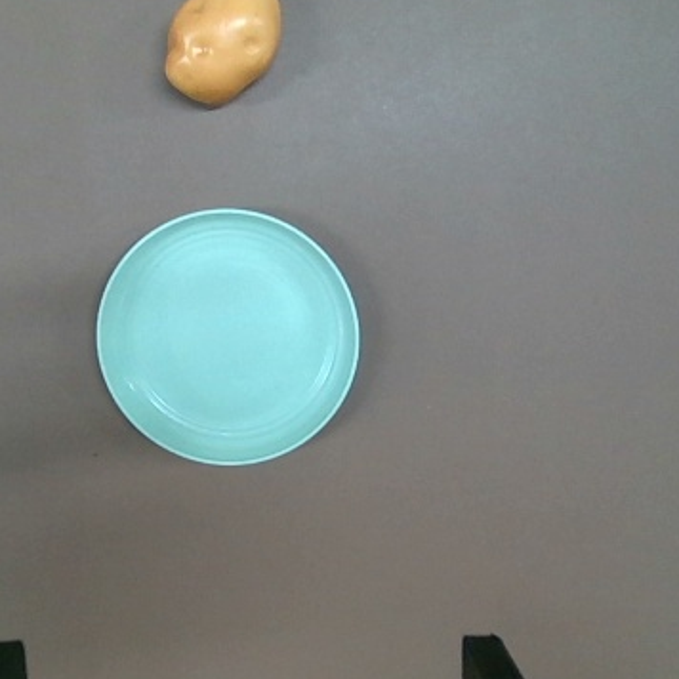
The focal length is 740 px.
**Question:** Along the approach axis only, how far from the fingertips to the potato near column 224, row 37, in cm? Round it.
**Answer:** 35 cm

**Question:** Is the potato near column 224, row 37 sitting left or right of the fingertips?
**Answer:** left

